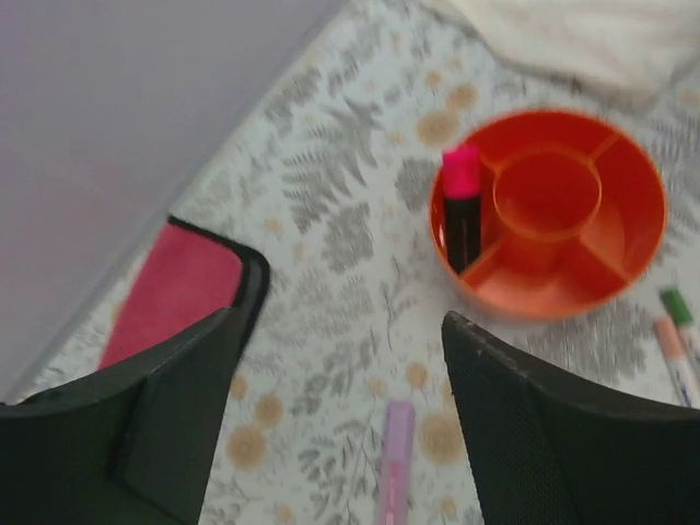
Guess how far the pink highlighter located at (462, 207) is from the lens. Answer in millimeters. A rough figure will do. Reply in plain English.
Around 294 millimeters.

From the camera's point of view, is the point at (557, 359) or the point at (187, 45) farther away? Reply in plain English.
That would be the point at (187, 45).

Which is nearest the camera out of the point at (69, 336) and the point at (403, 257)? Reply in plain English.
The point at (403, 257) is in front.

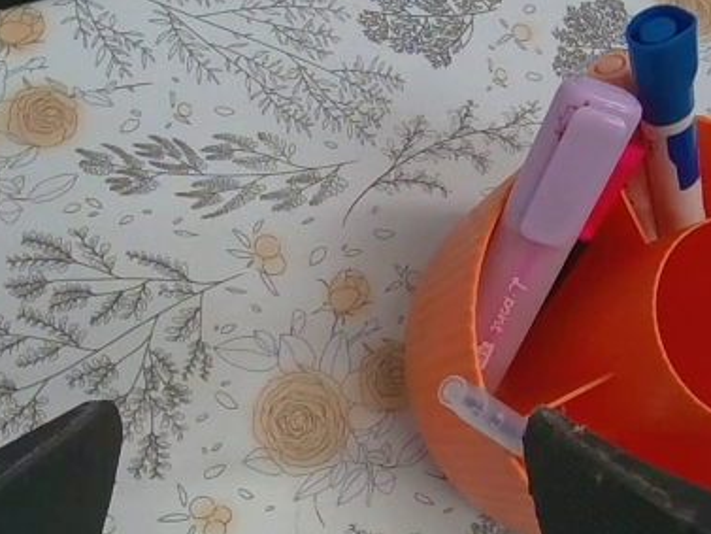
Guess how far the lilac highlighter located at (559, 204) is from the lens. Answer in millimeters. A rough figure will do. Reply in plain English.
Around 214 millimeters.

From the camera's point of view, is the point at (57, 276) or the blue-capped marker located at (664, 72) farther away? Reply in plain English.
That would be the point at (57, 276).

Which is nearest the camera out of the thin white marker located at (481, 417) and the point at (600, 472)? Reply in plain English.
The point at (600, 472) is in front.

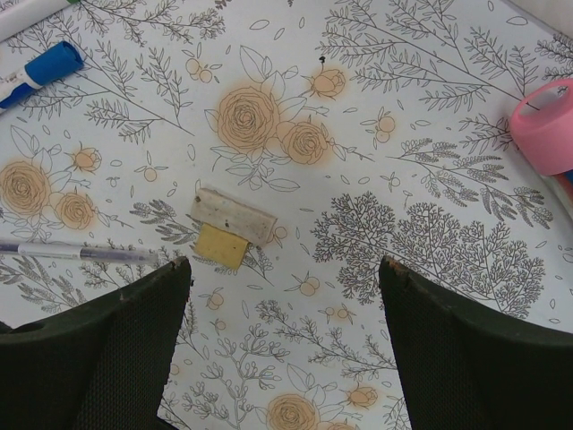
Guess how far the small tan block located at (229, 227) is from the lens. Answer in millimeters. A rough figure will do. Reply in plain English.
Around 230 millimeters.

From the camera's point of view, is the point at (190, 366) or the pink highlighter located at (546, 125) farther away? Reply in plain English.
That would be the point at (190, 366).

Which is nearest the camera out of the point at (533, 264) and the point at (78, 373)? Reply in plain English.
The point at (78, 373) is in front.

